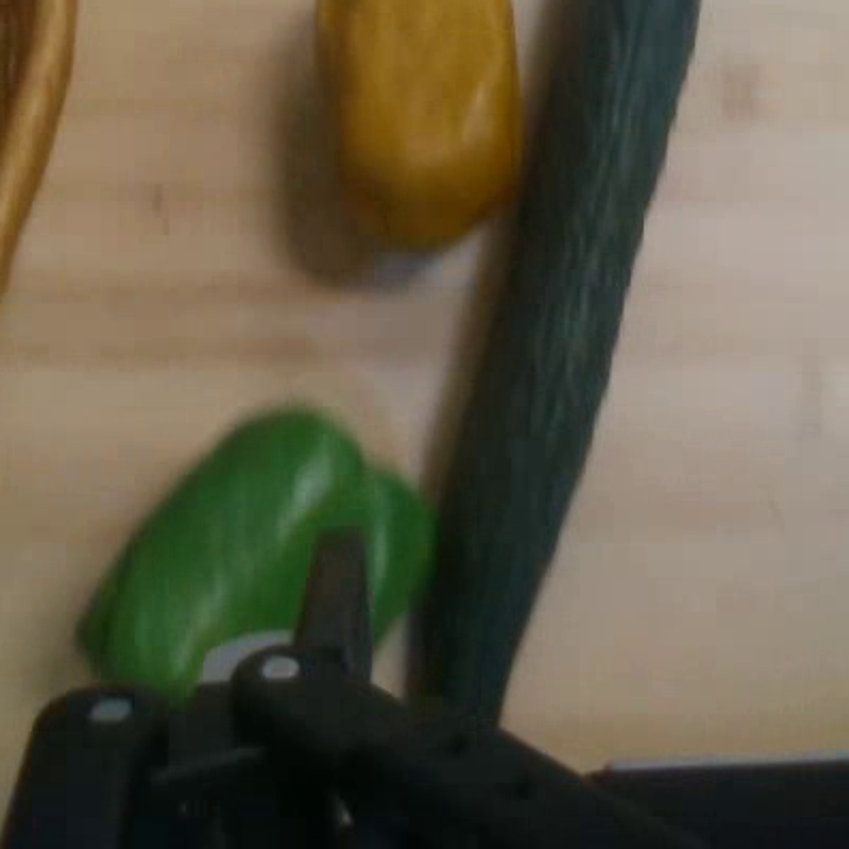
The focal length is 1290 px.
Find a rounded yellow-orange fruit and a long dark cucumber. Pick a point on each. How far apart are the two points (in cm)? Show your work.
Rounded yellow-orange fruit: at (415, 7), depth ≈ 35.5 cm
Long dark cucumber: at (520, 454), depth ≈ 35.1 cm
Offset across the image ≈ 12.6 cm
Depth offset = 35.5 - 35.1 = 0.4 cm
Straight-line distance = √(offset across the image² + depth offset²) = √(12.6² + 0.4²) = 12.6 cm
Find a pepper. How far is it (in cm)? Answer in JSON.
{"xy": [210, 574], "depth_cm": 31.5}
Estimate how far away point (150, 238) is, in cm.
38.0
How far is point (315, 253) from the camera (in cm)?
38.4
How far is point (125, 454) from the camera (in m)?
0.36
